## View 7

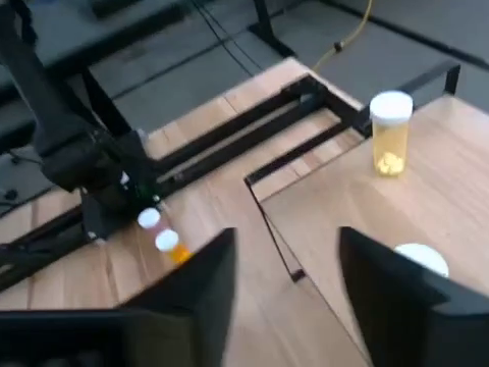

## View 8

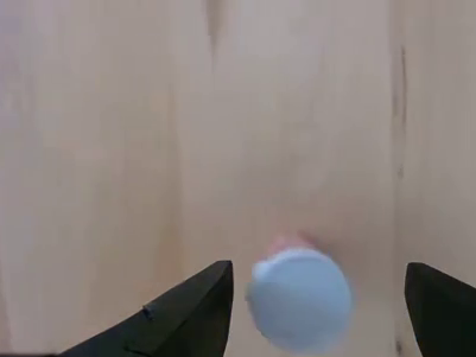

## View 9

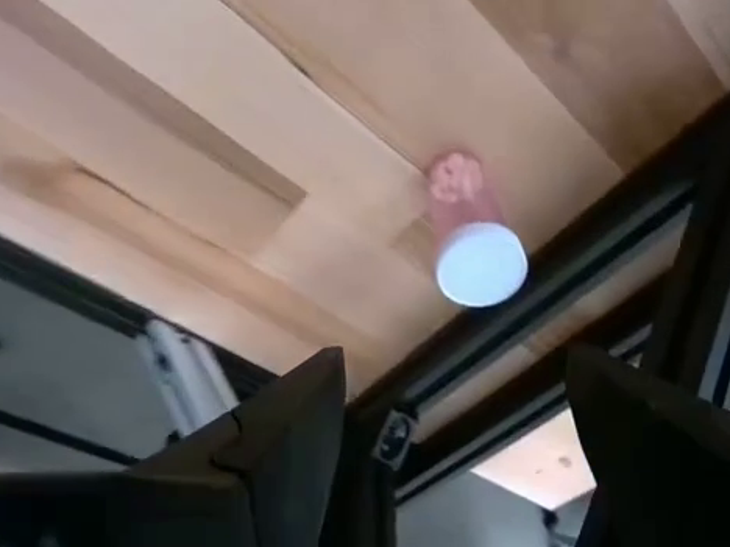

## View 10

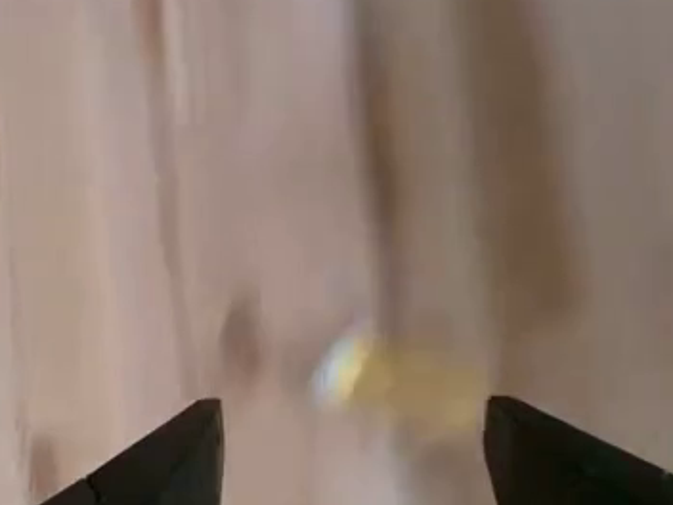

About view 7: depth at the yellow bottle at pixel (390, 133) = 22 cm
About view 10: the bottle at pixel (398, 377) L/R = right
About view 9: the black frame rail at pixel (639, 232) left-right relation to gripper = right
